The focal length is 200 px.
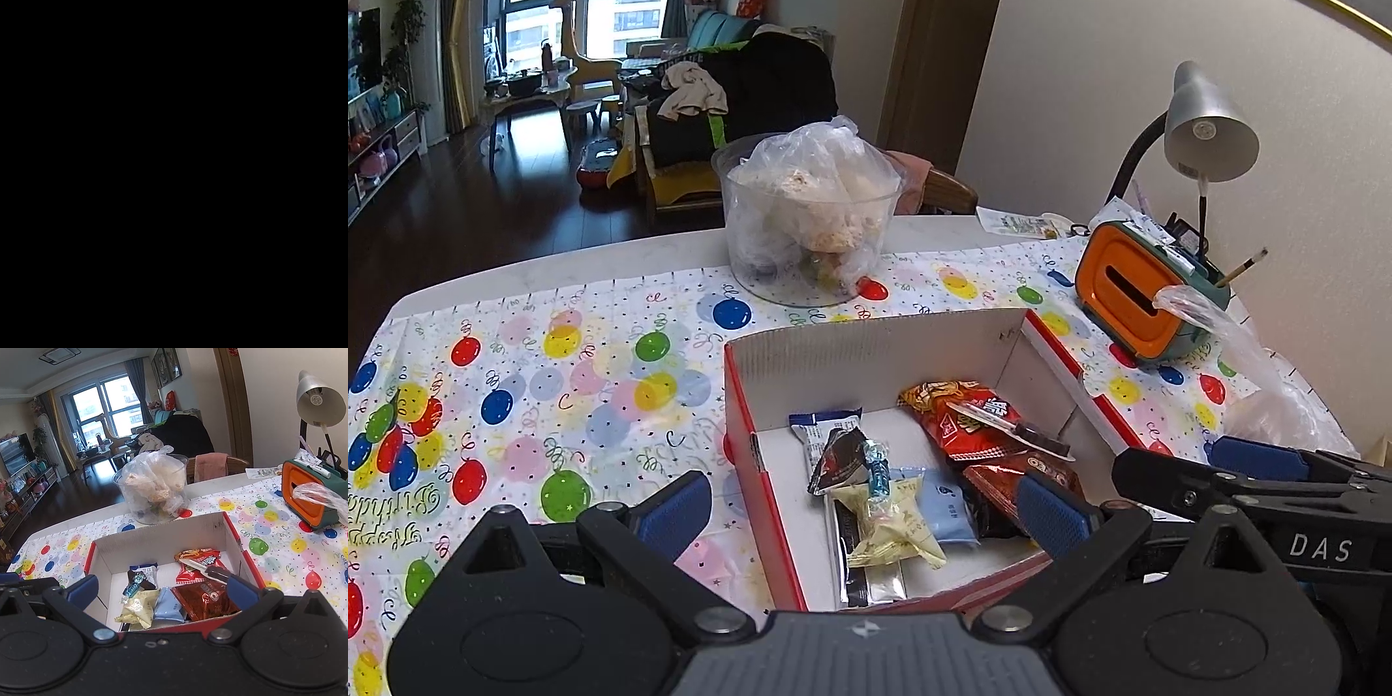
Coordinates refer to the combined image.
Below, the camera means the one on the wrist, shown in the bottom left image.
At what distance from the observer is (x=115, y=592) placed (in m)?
0.405

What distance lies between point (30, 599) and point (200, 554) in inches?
14.27

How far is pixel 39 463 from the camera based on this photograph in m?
3.592

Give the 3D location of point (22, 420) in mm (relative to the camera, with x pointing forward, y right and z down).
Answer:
(3030, -3310, -2315)

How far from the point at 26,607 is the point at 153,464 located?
0.497m

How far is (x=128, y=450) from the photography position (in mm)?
3951

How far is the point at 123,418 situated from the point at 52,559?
15.684ft

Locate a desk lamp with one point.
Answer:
(318, 401)

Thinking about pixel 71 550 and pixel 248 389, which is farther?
pixel 248 389

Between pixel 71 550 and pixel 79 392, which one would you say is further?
pixel 79 392

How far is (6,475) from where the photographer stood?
2550 millimetres

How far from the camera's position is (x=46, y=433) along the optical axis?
3.652 meters

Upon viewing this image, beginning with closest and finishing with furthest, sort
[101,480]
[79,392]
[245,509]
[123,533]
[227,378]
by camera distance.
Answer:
1. [123,533]
2. [245,509]
3. [227,378]
4. [101,480]
5. [79,392]

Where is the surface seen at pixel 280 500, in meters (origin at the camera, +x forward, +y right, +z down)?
(0.559, 0.333, -0.069)

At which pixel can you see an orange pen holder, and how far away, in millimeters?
(315, 514), 401 millimeters

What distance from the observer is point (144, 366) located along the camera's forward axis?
140.69 inches

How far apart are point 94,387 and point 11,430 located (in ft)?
7.322

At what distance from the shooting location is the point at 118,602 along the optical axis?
380 mm

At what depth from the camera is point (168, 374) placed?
250.7 cm
